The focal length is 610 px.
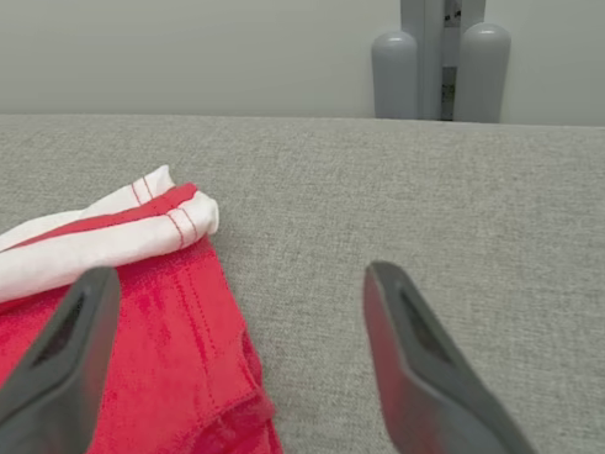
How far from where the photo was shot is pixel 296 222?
0.241 m

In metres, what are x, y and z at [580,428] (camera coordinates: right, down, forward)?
(0.076, 0.055, 0.174)

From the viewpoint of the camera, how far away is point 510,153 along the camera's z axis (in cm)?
26.1

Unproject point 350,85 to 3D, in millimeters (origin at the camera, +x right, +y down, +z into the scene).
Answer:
(43, -132, 578)

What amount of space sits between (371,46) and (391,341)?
19.15 inches

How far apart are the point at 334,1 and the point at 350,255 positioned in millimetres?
349

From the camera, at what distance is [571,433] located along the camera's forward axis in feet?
0.568

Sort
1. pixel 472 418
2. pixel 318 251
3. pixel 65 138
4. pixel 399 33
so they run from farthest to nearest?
pixel 399 33, pixel 65 138, pixel 318 251, pixel 472 418

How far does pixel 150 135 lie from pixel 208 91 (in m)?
0.322

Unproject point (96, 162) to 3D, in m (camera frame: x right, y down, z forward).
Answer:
(-0.100, -0.031, 0.287)

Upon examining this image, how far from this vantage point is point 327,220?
24.1cm

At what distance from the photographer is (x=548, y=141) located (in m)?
0.265

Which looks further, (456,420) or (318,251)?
(318,251)

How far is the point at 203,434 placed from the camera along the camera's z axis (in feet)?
0.559

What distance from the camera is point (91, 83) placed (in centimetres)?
63.0

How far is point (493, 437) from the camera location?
7.5 centimetres

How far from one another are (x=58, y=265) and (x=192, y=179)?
0.083m

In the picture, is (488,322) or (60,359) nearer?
(60,359)

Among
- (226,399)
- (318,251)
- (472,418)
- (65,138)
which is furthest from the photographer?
(65,138)

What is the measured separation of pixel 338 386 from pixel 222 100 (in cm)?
47.2

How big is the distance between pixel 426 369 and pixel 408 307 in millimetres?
14

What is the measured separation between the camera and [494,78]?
0.542 m

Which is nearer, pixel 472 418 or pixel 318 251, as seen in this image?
pixel 472 418
